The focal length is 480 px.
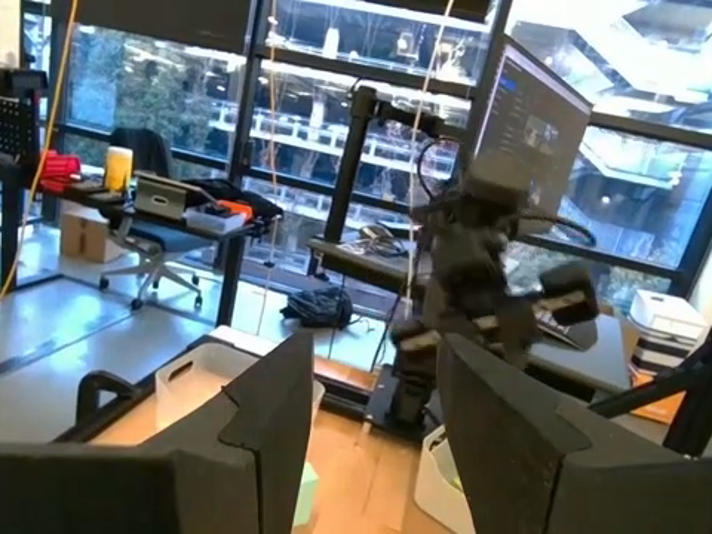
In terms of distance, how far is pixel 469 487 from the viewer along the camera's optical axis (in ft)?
0.285

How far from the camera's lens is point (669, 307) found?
3.069 meters

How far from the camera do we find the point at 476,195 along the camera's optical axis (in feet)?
1.533

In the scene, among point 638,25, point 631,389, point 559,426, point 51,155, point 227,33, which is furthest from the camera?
point 227,33

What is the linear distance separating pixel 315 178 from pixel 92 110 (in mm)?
1909

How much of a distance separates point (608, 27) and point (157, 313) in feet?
11.007

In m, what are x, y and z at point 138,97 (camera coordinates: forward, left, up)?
(3.641, 1.694, 1.322)

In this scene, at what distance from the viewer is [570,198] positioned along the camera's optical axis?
10.802 feet

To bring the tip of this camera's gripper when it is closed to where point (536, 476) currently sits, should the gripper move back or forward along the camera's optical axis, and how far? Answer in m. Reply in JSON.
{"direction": "back", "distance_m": 0.046}

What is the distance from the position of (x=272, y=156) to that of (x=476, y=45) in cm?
159.4

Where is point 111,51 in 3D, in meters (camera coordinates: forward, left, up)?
(3.599, 1.888, 1.668)

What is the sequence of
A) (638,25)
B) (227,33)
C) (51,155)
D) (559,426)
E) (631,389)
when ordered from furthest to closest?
(227,33)
(638,25)
(51,155)
(631,389)
(559,426)

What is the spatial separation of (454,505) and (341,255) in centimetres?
73.2

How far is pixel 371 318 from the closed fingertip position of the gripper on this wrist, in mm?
3225

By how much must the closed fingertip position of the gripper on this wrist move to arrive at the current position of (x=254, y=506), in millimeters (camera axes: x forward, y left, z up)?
(-53, 17, -9)

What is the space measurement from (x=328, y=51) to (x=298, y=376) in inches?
142.08

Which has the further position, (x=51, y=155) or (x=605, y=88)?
(x=605, y=88)

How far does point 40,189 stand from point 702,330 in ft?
11.899

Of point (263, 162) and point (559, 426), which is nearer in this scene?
point (559, 426)

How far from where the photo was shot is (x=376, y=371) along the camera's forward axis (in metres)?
0.892

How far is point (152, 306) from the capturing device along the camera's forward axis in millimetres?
3081

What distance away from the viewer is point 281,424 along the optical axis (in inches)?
2.73

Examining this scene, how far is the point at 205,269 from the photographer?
140.76 inches

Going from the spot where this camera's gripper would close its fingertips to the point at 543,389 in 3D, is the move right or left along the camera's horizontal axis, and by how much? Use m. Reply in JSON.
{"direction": "right", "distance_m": 0.025}

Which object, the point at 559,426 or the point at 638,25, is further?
the point at 638,25

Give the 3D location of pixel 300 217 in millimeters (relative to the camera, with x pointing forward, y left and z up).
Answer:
(3551, 419, 369)

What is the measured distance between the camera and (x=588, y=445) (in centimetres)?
6.0
